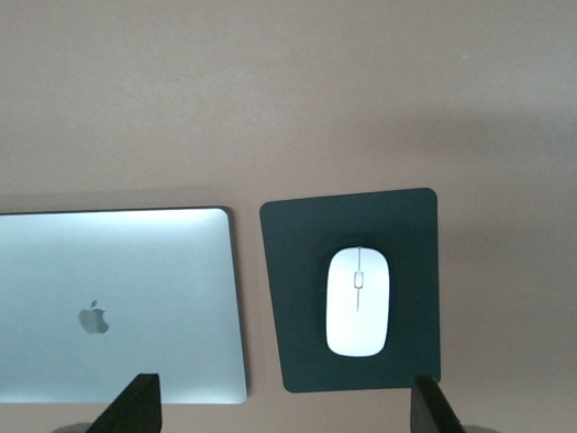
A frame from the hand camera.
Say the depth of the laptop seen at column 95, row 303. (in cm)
43
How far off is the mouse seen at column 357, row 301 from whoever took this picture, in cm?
39
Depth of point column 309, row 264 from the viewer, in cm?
41
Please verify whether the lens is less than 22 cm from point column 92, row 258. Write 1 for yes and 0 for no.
0
